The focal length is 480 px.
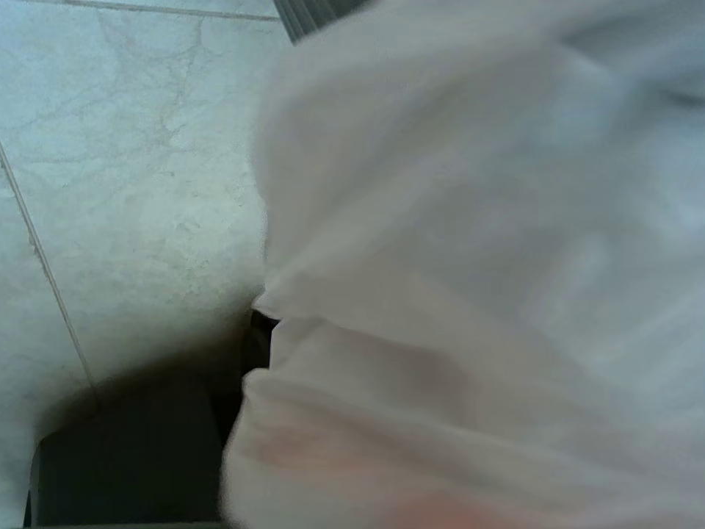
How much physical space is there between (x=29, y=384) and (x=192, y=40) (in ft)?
1.243

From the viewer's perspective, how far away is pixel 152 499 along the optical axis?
1.288ft

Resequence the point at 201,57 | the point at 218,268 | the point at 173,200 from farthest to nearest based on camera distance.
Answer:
1. the point at 218,268
2. the point at 173,200
3. the point at 201,57

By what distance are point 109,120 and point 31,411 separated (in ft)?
1.186

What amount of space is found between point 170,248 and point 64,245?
0.243 feet

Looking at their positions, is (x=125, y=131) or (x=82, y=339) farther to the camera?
(x=82, y=339)

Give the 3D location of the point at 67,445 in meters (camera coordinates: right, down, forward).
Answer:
(-0.269, 0.171, 0.457)

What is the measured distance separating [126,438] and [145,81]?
320 mm

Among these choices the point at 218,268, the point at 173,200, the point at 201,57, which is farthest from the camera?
the point at 218,268

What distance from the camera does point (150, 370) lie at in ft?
1.713

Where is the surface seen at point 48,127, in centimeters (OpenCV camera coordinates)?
(-18.2, -8.2, 29.3)

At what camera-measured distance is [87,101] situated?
28.9 cm

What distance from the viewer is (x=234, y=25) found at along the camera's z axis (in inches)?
11.21

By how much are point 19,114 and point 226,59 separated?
0.401 ft

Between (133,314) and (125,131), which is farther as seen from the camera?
(133,314)

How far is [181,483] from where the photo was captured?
0.394 metres

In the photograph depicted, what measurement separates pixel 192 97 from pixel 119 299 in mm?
206

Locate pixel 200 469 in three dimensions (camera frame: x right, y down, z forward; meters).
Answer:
(-0.126, 0.171, 0.399)

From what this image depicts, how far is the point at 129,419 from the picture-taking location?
459 millimetres

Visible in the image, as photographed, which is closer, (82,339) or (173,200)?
(173,200)

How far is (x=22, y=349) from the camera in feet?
1.415

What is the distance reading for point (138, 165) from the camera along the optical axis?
1.092 feet

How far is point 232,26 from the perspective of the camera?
28.4 cm
